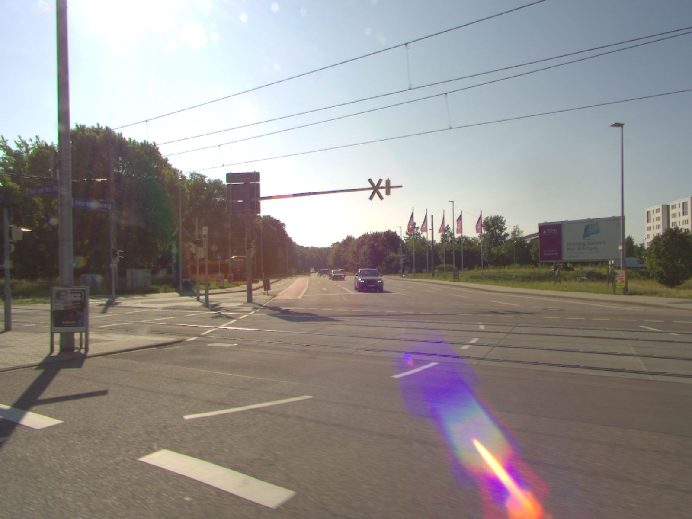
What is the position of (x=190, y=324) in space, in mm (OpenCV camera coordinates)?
(-4927, 1978, 13521)

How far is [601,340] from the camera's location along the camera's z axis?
9505 millimetres

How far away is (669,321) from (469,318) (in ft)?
18.8

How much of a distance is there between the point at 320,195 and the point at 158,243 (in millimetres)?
41018

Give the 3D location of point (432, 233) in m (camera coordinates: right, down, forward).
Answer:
(12.94, -3.76, 63.59)

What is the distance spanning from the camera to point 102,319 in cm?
1521

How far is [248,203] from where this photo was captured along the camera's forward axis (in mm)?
22081

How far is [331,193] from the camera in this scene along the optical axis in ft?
74.0

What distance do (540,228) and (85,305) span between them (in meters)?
45.1

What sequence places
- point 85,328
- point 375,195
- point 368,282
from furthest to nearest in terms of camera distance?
point 368,282
point 375,195
point 85,328

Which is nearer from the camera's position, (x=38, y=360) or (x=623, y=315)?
(x=38, y=360)

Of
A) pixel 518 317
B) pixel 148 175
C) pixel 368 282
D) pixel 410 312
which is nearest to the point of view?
pixel 518 317

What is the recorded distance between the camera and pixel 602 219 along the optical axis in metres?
41.0

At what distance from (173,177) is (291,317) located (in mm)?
47674

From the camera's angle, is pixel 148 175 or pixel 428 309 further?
pixel 148 175

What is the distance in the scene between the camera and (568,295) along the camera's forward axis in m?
24.0

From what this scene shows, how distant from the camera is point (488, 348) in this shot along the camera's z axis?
8.72 metres

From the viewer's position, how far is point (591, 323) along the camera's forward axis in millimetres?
12362

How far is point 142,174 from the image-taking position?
5507 cm

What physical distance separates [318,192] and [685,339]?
16.8 meters

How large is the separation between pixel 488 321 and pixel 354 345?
226 inches

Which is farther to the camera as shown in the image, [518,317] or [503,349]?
[518,317]

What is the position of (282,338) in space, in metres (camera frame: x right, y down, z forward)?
(-1.57, 1.88, 10.53)
